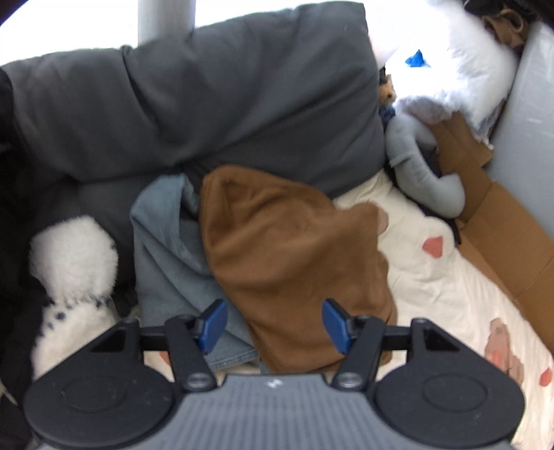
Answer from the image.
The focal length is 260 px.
Find a blue-grey garment and give the pixel. Answer "NOT_FOUND" if you can't see it. (166, 262)
Is the brown garment near (291, 262) farther from the camera than the surface at (437, 69), or is it the other way around? Answer "NOT_FOUND" if you can't see it. The surface at (437, 69)
what is distance of the surface at (205, 301) to the camera
Answer in cm. ~32.4 centimeters
Depth reading at the dark pillow near (214, 104)? Answer in cm. Answer "NOT_FOUND" if you can't see it. ~32.6 centimeters
Which of the two, the surface at (207, 252) or the surface at (391, 49), is further from the camera? The surface at (391, 49)
I want to know how far the white plush toy near (69, 276) is from the surface at (306, 48). Answer in cm. Answer "NOT_FOUND" if you can't see it. ~48.9 centimeters
